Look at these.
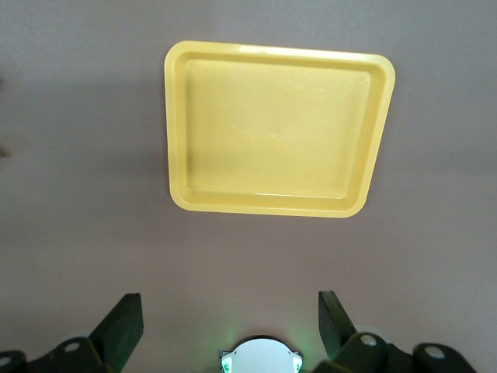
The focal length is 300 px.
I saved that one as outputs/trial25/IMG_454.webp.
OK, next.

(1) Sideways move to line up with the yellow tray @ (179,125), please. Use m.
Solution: 0.097 m to the left
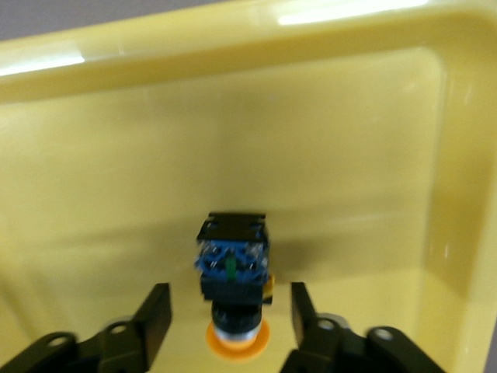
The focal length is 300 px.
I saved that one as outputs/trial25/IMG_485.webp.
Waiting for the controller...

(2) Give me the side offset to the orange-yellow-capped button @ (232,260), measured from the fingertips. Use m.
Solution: 0.002 m to the right
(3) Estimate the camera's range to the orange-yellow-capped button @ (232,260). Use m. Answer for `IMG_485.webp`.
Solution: About 0.148 m
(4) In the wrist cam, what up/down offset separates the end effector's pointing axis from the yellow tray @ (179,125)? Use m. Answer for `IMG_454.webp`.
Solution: 0.121 m up
